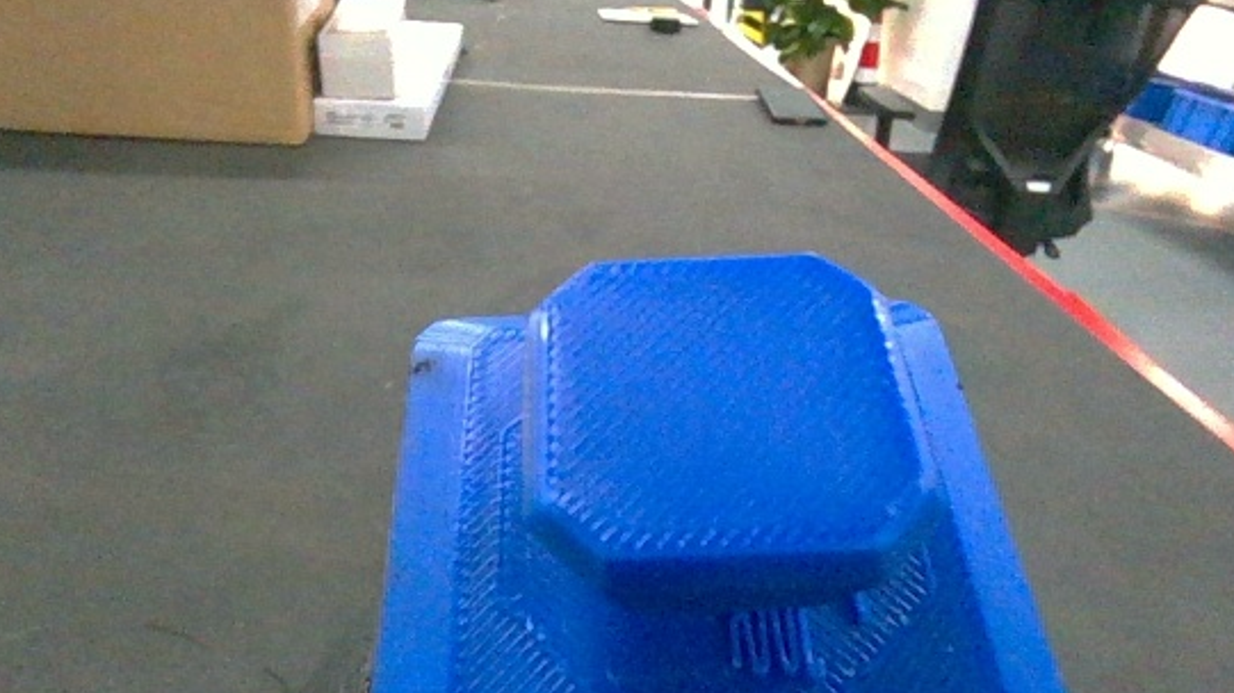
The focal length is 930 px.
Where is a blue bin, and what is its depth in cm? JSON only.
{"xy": [710, 641], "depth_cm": 6.5}
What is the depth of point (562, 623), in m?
0.06
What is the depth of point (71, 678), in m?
0.42
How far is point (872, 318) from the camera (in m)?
0.07
